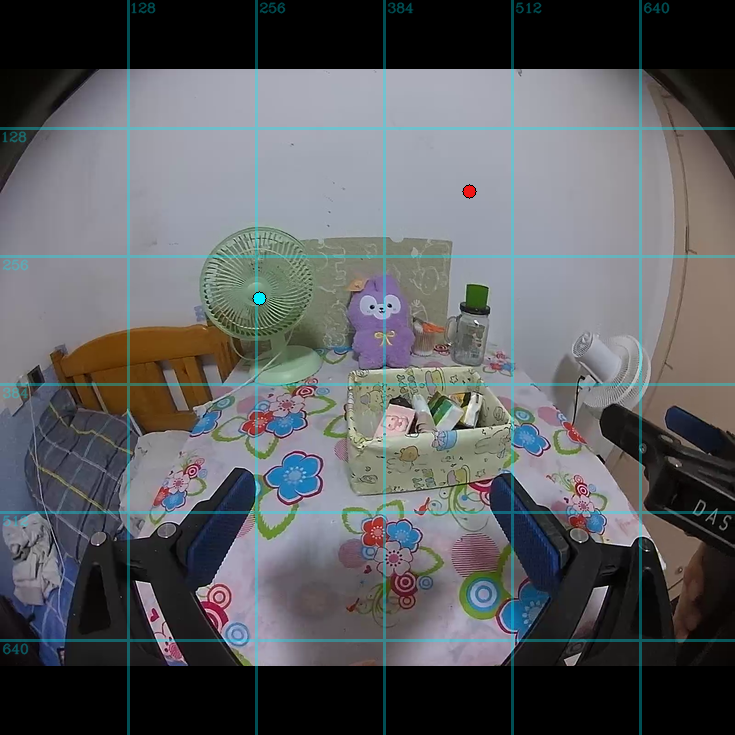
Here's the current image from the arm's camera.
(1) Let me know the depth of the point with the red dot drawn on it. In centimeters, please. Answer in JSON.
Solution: {"value_cm": 54.1}
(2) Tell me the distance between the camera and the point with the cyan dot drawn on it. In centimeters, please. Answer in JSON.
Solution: {"value_cm": 43.5}
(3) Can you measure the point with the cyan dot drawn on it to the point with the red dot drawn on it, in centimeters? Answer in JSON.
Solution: {"value_cm": 55.9}
